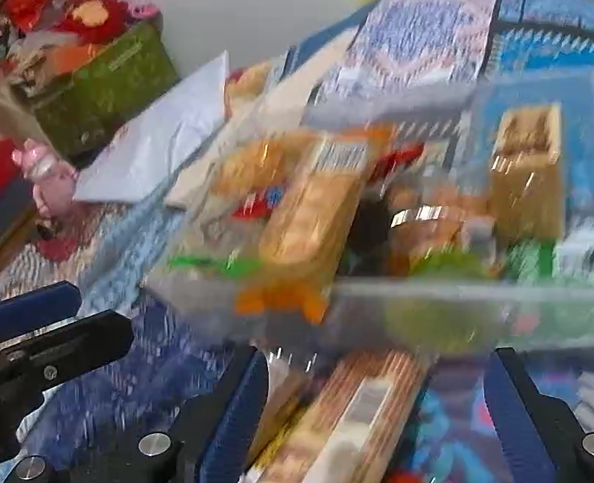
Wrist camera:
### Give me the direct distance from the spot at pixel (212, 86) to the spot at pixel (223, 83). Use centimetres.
2.8

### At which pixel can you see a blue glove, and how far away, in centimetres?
not in frame

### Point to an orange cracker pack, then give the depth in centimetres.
(313, 218), 18.8 cm

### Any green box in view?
yes

